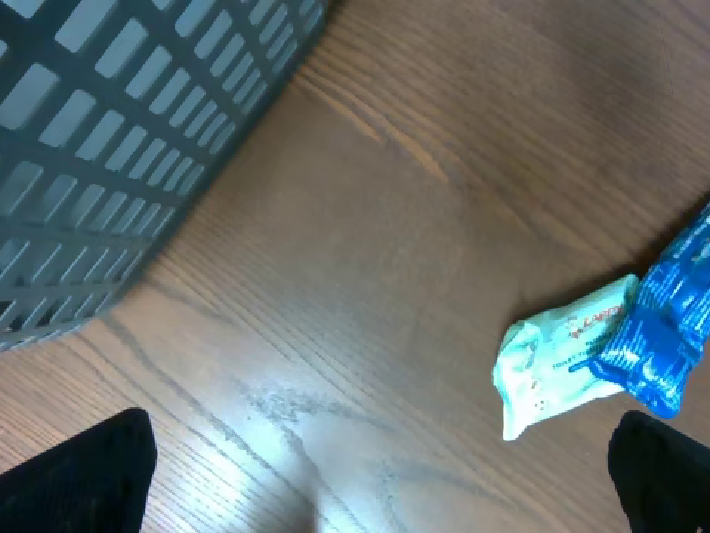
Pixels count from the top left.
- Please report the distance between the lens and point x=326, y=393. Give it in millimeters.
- Approx. 370 mm.
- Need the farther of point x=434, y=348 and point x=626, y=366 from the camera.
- Point x=434, y=348.
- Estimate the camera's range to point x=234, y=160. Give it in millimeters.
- Approx. 389 mm.
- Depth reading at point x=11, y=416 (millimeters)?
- Approx. 397 mm.
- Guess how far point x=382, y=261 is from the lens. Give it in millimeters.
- Approx. 372 mm.
